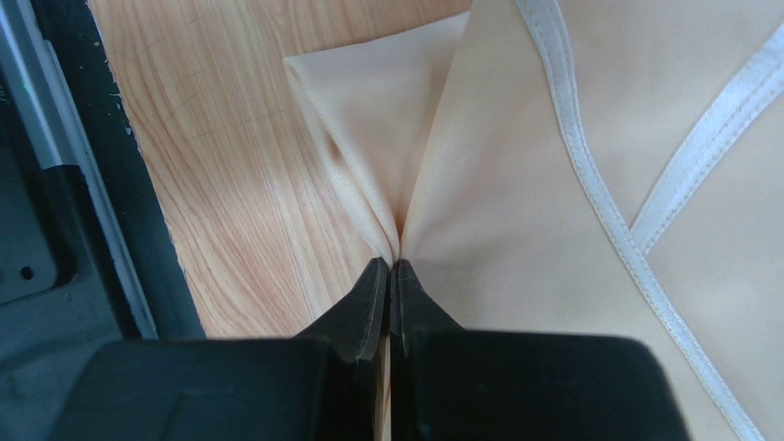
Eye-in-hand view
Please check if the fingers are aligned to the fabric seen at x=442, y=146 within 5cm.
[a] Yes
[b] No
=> [a]
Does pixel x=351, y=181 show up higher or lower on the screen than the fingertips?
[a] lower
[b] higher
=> [b]
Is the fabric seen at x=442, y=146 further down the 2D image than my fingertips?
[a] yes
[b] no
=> [b]
